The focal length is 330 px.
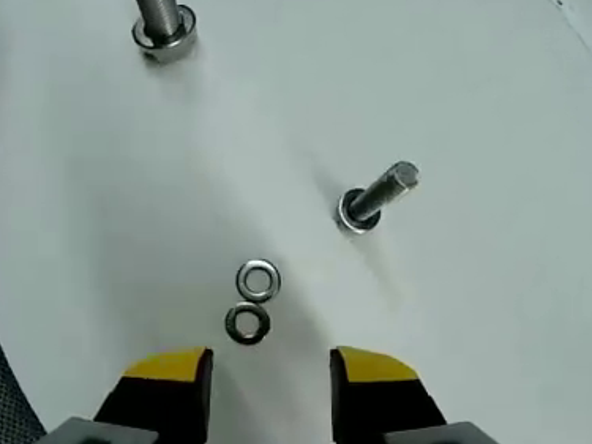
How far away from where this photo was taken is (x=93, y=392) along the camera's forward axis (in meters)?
0.124

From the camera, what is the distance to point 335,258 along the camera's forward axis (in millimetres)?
151

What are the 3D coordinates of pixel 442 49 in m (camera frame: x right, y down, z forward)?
(0.102, -0.112, 0.186)

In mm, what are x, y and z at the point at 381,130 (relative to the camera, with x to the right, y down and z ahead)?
(46, -47, 167)

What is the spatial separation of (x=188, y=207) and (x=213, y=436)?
110 millimetres

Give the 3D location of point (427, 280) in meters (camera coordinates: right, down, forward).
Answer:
(0.065, 0.029, 0.154)

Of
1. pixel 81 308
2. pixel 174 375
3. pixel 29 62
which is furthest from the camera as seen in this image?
pixel 29 62

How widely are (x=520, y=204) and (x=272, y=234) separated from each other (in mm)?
151

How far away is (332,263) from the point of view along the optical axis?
15.0 centimetres

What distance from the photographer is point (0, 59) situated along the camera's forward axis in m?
0.151

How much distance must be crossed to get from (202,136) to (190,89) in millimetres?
30

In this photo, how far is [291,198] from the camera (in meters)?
0.154

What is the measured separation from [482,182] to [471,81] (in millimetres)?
70

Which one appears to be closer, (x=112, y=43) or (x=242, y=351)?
(x=242, y=351)

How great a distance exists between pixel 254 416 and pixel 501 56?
28.0cm

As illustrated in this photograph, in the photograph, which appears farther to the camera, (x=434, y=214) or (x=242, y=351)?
(x=434, y=214)

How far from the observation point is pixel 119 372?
0.129 metres

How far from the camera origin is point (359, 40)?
17.8cm

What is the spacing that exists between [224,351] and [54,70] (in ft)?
0.642

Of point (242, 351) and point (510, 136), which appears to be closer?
point (242, 351)

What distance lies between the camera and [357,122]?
16.6 centimetres

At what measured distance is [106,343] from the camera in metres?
0.130

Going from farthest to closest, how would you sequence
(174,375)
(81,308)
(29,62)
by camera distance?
(29,62), (81,308), (174,375)
